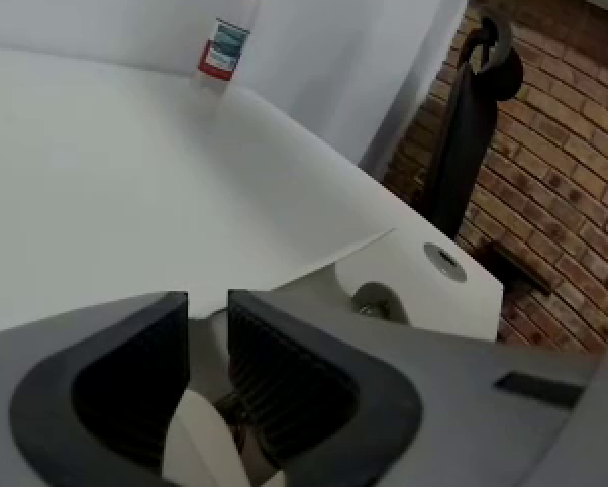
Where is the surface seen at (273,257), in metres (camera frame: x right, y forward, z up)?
(-0.024, 0.259, -0.012)

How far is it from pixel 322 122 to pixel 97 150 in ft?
2.907

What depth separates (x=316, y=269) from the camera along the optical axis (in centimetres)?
27.4

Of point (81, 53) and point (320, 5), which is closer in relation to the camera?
point (81, 53)

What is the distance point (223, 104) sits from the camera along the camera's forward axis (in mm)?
471

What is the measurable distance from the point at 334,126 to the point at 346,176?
646 millimetres

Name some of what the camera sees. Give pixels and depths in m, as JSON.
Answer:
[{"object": "small bottle", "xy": [229, 29], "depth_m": 0.393}]

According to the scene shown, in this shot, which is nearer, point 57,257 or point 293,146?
point 57,257

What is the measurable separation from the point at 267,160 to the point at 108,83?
253 millimetres

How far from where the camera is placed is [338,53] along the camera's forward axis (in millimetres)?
810

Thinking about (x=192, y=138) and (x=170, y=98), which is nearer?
(x=192, y=138)

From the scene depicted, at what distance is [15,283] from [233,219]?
0.577ft

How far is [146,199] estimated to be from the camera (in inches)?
8.73

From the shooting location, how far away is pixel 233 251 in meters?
0.238

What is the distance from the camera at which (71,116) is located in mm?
231

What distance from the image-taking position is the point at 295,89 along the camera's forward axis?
78.5 centimetres

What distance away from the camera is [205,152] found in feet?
1.053

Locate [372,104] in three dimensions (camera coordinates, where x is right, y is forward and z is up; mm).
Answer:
(248, 970, 443)
